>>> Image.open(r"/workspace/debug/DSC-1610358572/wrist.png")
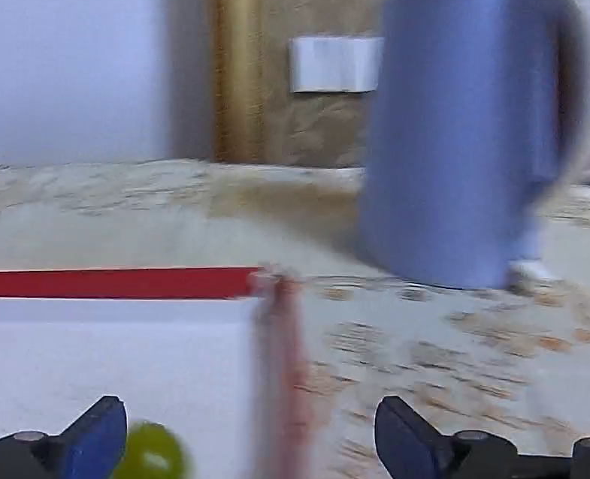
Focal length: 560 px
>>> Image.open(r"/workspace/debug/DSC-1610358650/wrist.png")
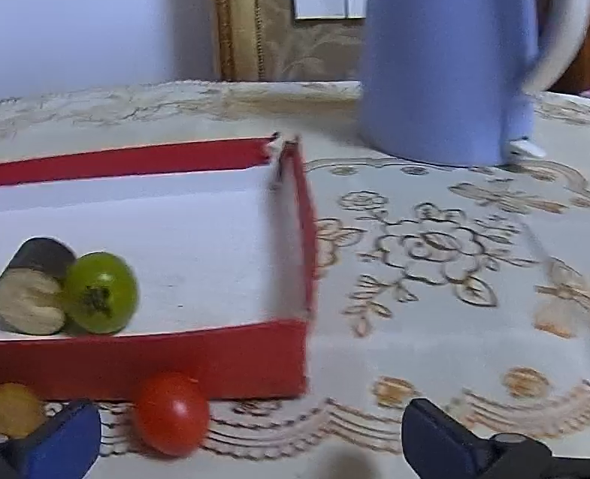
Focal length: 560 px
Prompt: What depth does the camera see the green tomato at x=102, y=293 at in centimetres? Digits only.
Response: 21.1

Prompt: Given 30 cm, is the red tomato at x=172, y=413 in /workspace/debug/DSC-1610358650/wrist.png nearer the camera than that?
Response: yes

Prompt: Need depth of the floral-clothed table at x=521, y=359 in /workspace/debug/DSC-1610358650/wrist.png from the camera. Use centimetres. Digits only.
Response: 20.9

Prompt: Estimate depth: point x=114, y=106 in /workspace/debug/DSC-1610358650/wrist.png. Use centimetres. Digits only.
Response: 58.2

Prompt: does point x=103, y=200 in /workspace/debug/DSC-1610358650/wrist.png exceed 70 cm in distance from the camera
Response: no

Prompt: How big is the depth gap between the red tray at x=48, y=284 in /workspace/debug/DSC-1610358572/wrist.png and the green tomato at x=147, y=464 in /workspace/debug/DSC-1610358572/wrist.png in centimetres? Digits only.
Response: 12.1

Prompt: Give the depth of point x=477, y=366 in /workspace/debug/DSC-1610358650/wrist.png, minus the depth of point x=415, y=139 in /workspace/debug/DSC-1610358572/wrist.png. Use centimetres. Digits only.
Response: -15.3

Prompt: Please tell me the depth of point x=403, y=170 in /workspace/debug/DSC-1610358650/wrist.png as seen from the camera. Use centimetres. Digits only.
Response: 39.1

